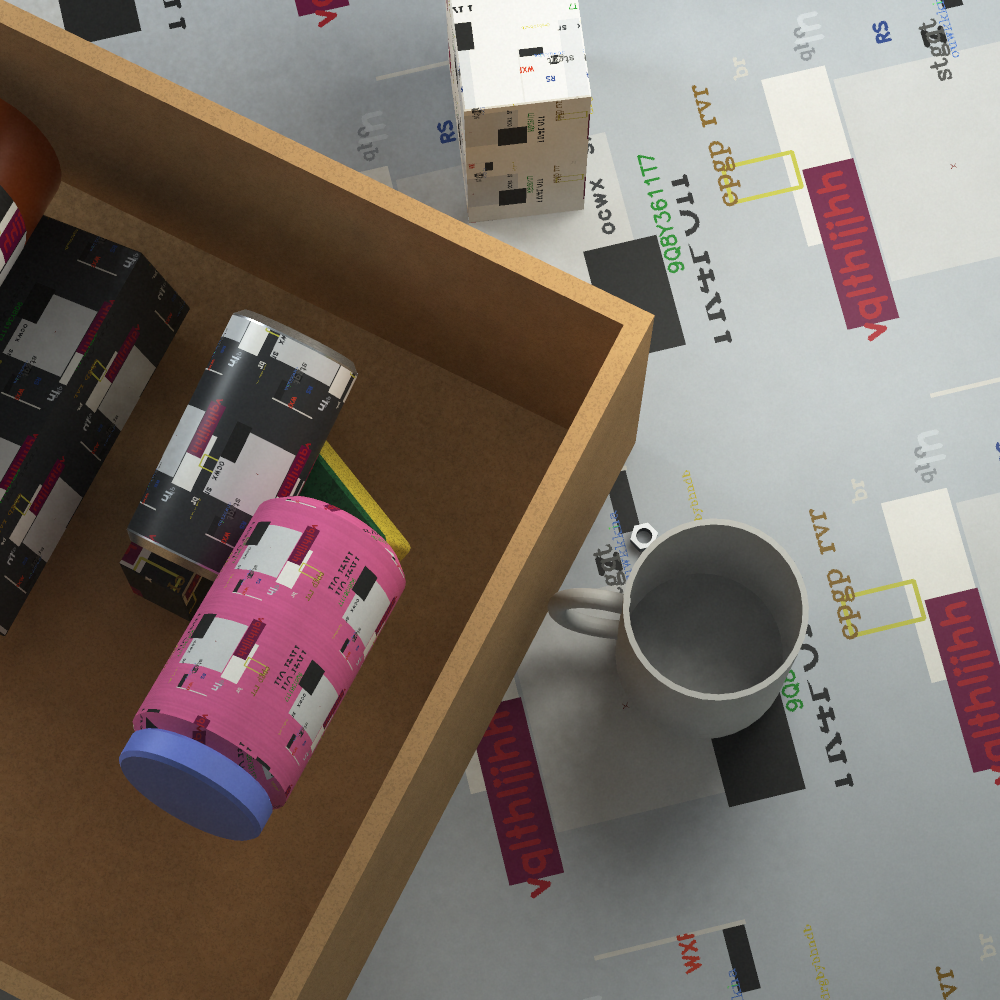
Please work out how wide the jar at <263, 667> is. Tell me briefly.
=> Probably around 0.08 m.
how big is the jar at <263, 667> lengthwise
Tell me briefly.
=> 0.16 m end to end.
In three-dimensional space, how far apart are the box at <519, 105> and the nut at <639, 529>? Answer in a sentence.
=> It comes to 0.24 m.
Which sits further from the lens, the jar at <263, 667> or the mug at <700, 626>? Answer in a sentence.
=> It would be the mug.
